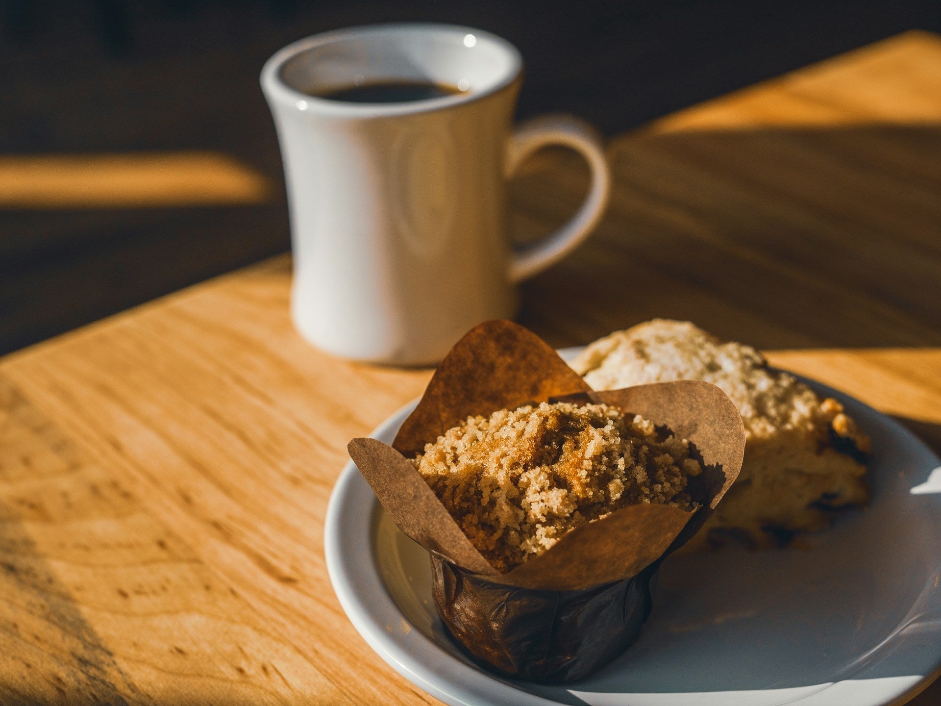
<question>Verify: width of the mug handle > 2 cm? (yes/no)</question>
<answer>yes</answer>
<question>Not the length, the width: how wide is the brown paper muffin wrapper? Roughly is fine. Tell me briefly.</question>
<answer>Around 9 cm, I'd say.</answer>
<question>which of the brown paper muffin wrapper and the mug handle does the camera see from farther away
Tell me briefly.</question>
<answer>Farther: the mug handle</answer>
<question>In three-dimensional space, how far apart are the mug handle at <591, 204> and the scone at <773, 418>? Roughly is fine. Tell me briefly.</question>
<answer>Approximately 12 cm.</answer>
